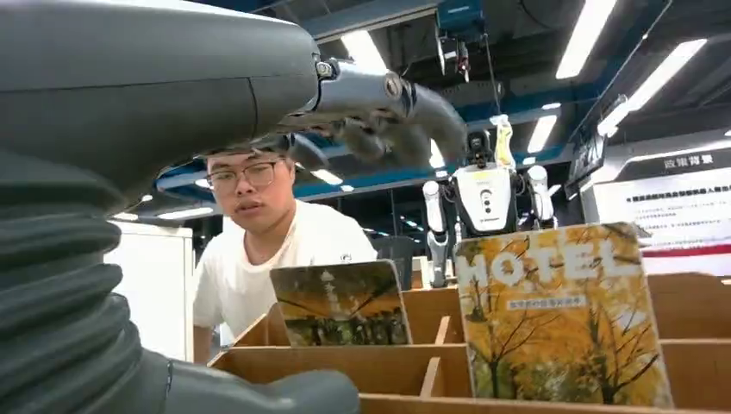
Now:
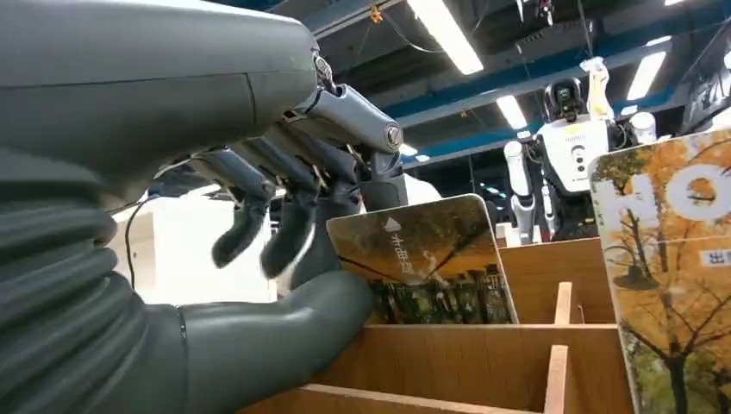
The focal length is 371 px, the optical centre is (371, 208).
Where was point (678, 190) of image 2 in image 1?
[497, 265]
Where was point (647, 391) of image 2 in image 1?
[479, 383]
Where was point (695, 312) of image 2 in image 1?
[503, 335]
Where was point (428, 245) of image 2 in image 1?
[354, 292]
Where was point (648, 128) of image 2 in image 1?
[541, 179]
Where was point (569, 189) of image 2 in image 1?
[477, 228]
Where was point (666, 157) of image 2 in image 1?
[492, 246]
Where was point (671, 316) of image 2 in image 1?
[493, 338]
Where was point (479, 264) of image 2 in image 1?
[389, 306]
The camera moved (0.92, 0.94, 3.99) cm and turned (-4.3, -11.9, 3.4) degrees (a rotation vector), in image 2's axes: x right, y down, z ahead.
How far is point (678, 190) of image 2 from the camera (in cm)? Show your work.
In image 1: (497, 265)
Lens distortion: small
With the camera's turn undone = (497, 265) rotated by (4.3, 11.9, -3.4) degrees = (592, 230)
Parallax in x = 592 - 678 = -86 px
Pixels from centre = 592 - 371 = 221 px
Depth = (focal length · move right - pixels from centre · move ahead) / parallax = (371 · 0.92 - 221 · 3.99) / (-86) = (341.32 - 881.79) / (-86) = -540.47 / (-86) = 6.3 cm
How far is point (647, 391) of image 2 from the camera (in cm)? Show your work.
In image 1: (479, 383)
Lens distortion: small
With the camera's turn undone = (479, 383) rotated by (4.3, 11.9, -3.4) degrees = (574, 355)
Parallax in x = 574 - 647 = -73 px
Pixels from centre = 574 - 371 = 203 px
Depth = (focal length · move right - pixels from centre · move ahead) / parallax = (371 · 0.92 - 203 · 3.99) / (-73) = (341.32 - 809.97) / (-73) = -468.65 / (-73) = 6.4 cm
